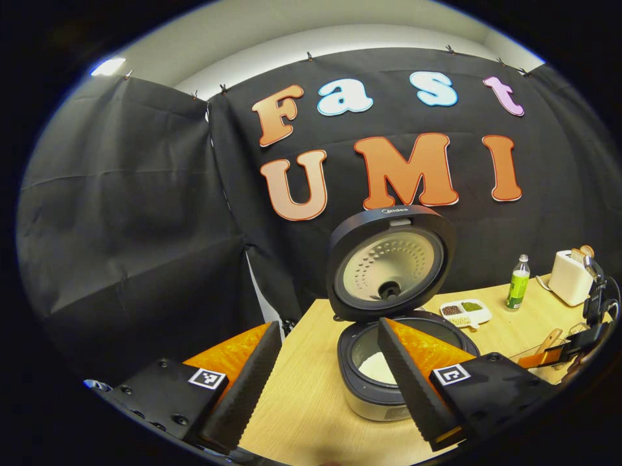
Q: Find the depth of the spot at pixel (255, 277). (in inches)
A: about 44.5 inches
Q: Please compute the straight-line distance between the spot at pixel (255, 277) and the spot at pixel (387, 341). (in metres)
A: about 1.103 metres
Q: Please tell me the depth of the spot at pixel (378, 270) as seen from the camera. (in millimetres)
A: about 332 millimetres
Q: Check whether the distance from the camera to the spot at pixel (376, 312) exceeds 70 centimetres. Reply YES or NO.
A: NO
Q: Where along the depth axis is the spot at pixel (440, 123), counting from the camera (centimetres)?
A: about 56.1 centimetres
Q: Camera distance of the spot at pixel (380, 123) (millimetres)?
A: about 661 millimetres
